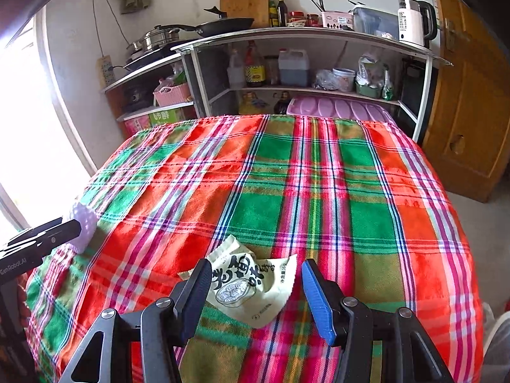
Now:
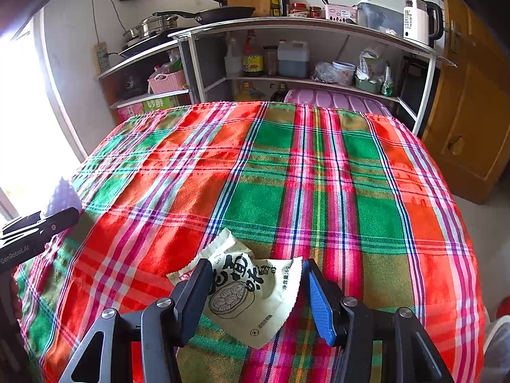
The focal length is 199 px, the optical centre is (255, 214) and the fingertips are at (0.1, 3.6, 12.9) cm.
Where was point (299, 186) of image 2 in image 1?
[297, 194]
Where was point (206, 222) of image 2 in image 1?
[213, 229]
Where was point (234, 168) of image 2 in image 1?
[238, 180]
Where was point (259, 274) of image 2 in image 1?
[260, 271]
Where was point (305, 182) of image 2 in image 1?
[302, 191]
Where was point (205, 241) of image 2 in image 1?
[212, 245]
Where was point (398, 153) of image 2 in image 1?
[393, 158]
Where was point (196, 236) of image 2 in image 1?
[204, 241]
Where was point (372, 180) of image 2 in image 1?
[365, 186]
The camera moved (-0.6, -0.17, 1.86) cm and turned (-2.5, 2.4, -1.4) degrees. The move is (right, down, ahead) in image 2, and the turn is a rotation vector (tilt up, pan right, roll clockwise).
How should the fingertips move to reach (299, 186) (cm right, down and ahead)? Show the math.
Same point in image 1: (297, 194)
Lens distortion: small
With the camera's turn undone = (297, 194) rotated by (2.5, -2.4, 1.4) degrees = (289, 186)
Shift in x = 289 - 299 = -10 px
Pixels from centre = 289 - 255 = 34 px
Depth = (focal length * move right - pixels from centre * move ahead) / shift = (199 * (-0.6) - 34 * 1.86) / (-10) = (-119.4 - 63.24) / (-10) = -182.64 / (-10) = 18.3 cm
Right of the camera ≈ 4.2 cm
Down from the camera ≈ -2.6 cm
Offset = (right, down, depth) - fingertips = (4.2, -2.6, 18.3) - (0.1, 3.6, 12.9) = (4.1, -6.2, 5.4) cm
Would the fingertips close on that exact spot? no
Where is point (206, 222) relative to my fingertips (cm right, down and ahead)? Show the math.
Same point in image 1: (213, 229)
Lens distortion: small
With the camera's turn undone = (213, 229) rotated by (2.5, -2.4, 1.4) degrees = (204, 219)
Shift in y = 219 - 222 = -3 px, too small to triangulate
Estimated depth ≈ 15.5 cm
Right of the camera = (x - centre x) * depth / focal length = (206 - 255) * 15.5 / 199 = -3.8 cm
Down from the camera = (y - centre y) * depth / focal length = (222 - 214) * 15.5 / 199 = 0.6 cm
Offset = (right, down, depth) - fingertips = (-3.8, 0.6, 15.5) - (0.1, 3.6, 12.9) = (-3.9, -3.0, 2.6) cm
Would the fingertips close on that exact spot? no
